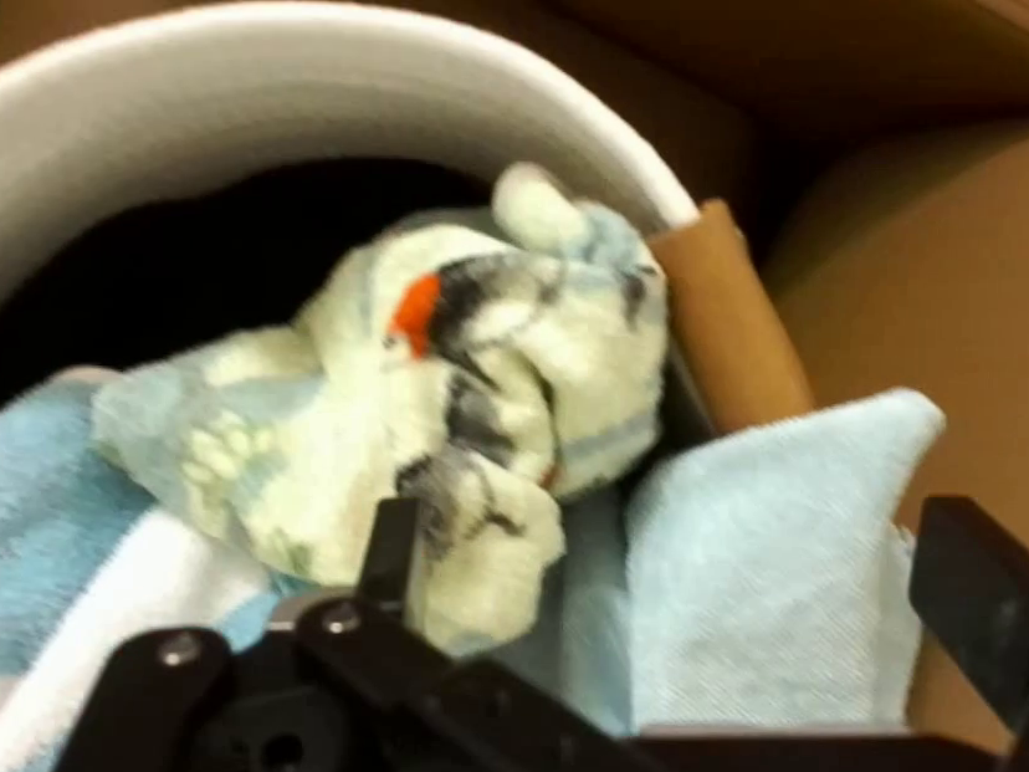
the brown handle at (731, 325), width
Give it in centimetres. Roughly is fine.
about 3 centimetres
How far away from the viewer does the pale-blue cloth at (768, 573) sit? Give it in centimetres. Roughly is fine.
about 26 centimetres
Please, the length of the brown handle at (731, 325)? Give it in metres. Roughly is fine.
about 0.06 metres
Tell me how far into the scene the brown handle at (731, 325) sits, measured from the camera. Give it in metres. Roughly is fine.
about 0.26 metres
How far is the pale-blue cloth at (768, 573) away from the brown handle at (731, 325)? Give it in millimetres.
about 72 millimetres
